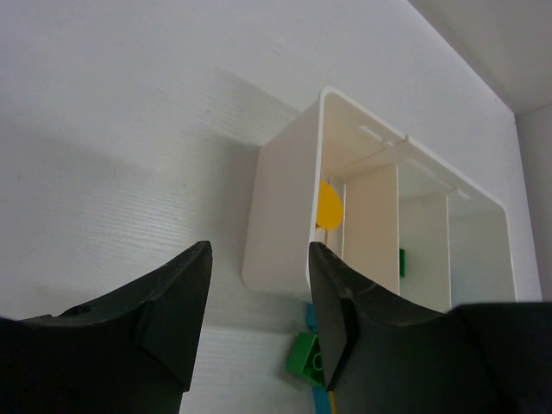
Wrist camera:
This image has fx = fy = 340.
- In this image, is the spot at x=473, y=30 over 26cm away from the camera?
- yes
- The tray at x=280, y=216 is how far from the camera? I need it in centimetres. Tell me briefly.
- Maybe 22.7cm.
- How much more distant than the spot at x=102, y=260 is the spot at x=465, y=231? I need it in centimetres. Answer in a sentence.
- The gap is 19.6cm.
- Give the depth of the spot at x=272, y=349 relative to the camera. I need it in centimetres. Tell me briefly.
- Looks like 26.7cm.
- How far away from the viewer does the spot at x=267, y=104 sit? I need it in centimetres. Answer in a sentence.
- The spot at x=267, y=104 sits about 31.5cm away.
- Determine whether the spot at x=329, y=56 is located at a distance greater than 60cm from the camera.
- no
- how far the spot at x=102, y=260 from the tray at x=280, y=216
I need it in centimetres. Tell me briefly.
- Estimated: 11.5cm.
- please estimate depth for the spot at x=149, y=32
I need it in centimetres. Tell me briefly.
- Close to 25.4cm.
